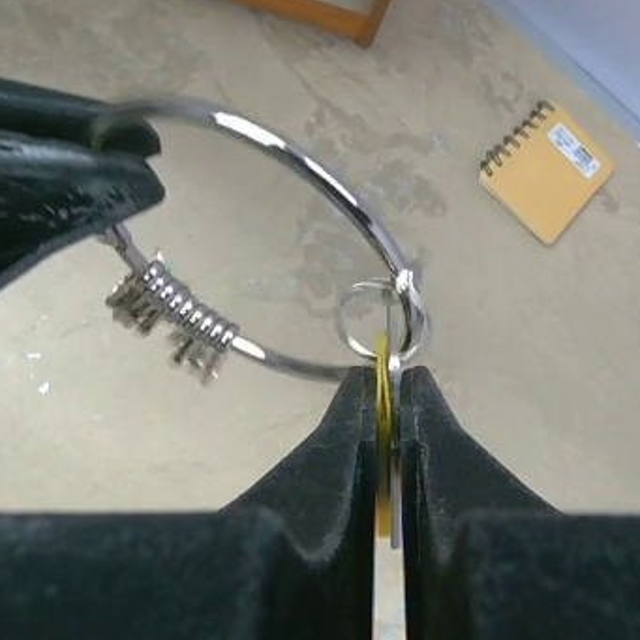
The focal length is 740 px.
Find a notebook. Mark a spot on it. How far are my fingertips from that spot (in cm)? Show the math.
Where the fingertips would meet: pixel (389, 379), depth ≈ 15.0 cm
Notebook: pixel (547, 171), depth ≈ 60.1 cm
Ahead = object depth - fingertip depth = 60.1 - 15.0 = 45.1 cm
Right of the fingertips ≈ 12.5 cm
Down from the fingertips ≈ -12.1 cm
Straight-line distance = √(ahead² + right² + down²) = √(45.1² + 12.5² + (-12.1)²) = 48.3 cm
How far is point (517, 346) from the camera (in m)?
0.565
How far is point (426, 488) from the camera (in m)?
0.085
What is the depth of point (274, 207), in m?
0.538
